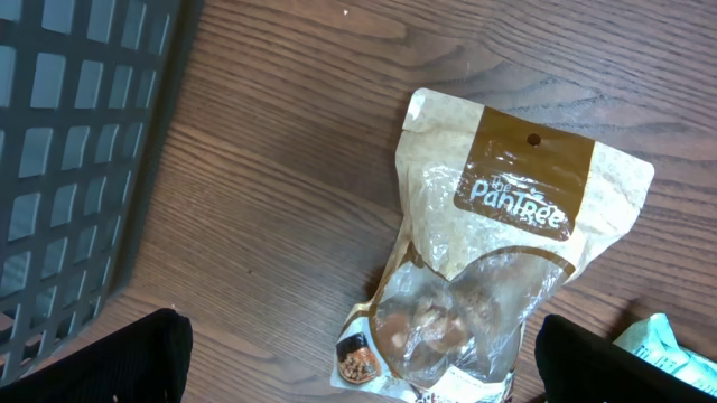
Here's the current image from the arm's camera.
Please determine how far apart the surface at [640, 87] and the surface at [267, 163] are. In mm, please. Approximately 259 millimeters
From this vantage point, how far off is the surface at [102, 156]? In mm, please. Approximately 221 millimeters
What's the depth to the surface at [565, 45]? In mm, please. Approximately 231 millimeters
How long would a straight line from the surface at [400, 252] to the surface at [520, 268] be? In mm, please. Approximately 79 millimeters
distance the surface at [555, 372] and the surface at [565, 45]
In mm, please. Approximately 218 millimeters
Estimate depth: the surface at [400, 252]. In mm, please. Approximately 260 millimeters
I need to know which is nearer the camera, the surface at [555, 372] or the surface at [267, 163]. The surface at [555, 372]
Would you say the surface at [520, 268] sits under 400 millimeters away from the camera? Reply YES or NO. YES
